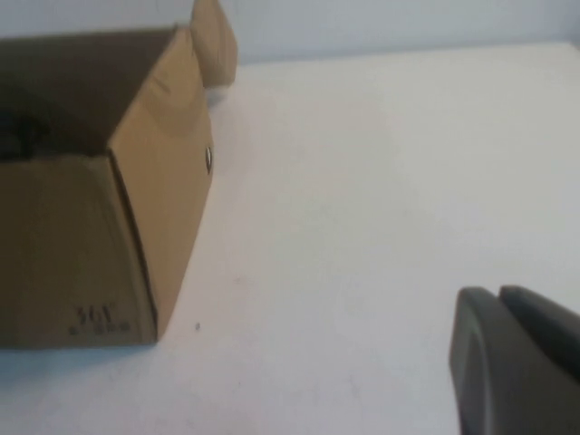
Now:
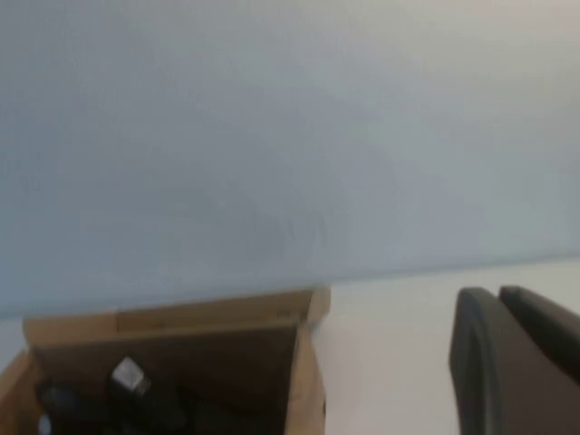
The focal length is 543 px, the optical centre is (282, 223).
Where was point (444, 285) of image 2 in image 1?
[369, 67]
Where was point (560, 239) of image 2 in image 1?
[500, 26]
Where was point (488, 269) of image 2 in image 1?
[418, 57]
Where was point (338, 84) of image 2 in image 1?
out of view
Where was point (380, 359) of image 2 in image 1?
[286, 122]
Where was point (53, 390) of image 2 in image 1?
out of view
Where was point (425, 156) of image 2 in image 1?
out of view
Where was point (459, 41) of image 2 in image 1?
out of view
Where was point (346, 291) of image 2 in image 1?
[257, 72]
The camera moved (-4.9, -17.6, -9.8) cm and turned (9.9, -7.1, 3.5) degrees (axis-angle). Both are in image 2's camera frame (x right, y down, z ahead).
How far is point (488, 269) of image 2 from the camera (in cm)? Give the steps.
Match in image 1: (418, 57)
Lens distortion: small
Corrected for the turn = (418, 57) rotated by (-9.9, 7.1, -3.5) degrees = (478, 141)
Shift in y = 141 - 269 = -128 px
Pixels from centre = 141 - 223 = -82 px
Depth = (focal length * move down - pixels from centre * move ahead) / shift = (543 * (-17.6) - (-82) * (-9.8)) / (-128) = (-9556.8 - 803.6) / (-128) = -10360.4 / (-128) = 80.9 cm
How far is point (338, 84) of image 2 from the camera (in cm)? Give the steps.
Match in image 1: out of view, so can't triangulate
Depth by eye ≈ 73.4 cm
